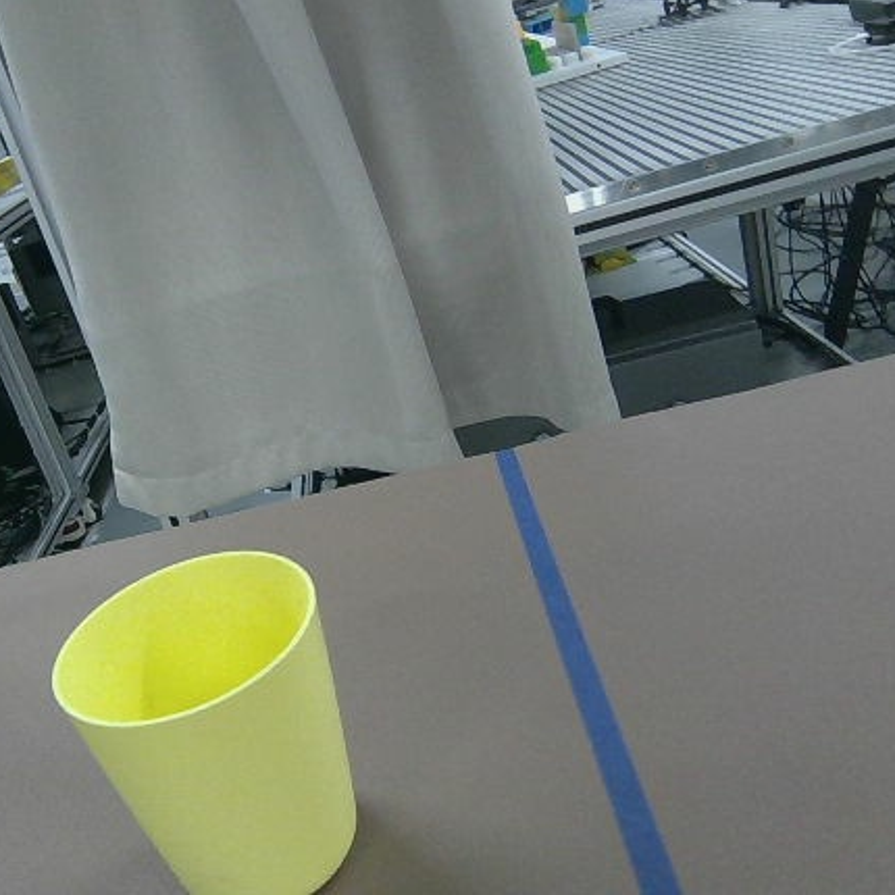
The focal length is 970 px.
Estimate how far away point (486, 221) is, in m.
0.991
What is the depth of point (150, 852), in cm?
32.5
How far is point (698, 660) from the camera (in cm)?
33.2
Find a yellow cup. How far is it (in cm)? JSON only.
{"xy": [192, 681], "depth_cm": 31.0}
